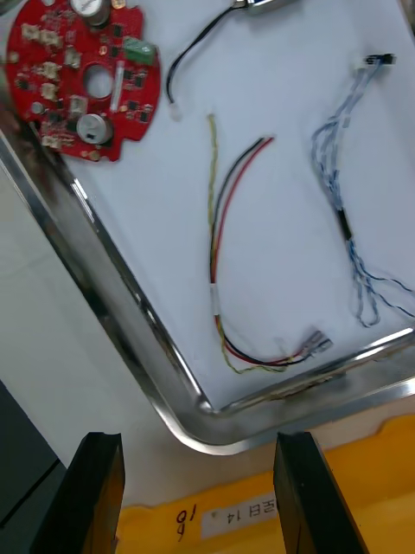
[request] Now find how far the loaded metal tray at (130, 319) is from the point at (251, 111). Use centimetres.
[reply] 15.2
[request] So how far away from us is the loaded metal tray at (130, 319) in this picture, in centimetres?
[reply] 23.2
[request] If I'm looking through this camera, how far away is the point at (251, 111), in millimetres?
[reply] 202
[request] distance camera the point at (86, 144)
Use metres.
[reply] 0.213
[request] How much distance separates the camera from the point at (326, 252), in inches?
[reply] 8.7
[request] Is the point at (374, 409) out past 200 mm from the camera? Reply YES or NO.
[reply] YES
